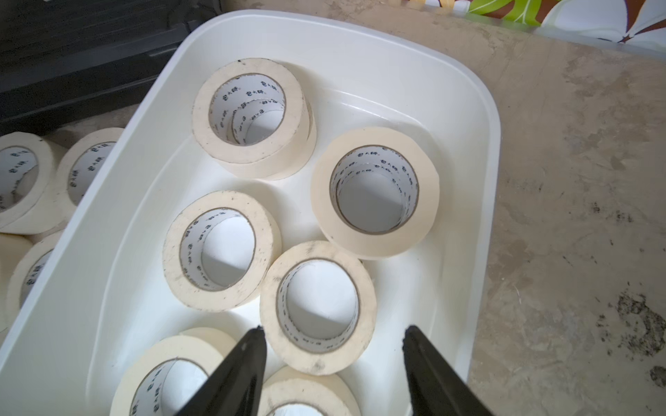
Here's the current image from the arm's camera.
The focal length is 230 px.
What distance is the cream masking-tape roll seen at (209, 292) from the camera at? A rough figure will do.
0.23 m.
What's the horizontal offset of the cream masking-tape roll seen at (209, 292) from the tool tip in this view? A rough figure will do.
Left by 0.12 m.
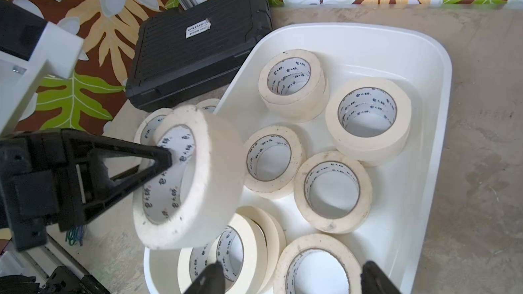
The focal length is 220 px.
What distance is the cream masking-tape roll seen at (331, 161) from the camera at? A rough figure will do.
0.34 m.
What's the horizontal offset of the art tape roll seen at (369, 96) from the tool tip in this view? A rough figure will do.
Right by 0.12 m.
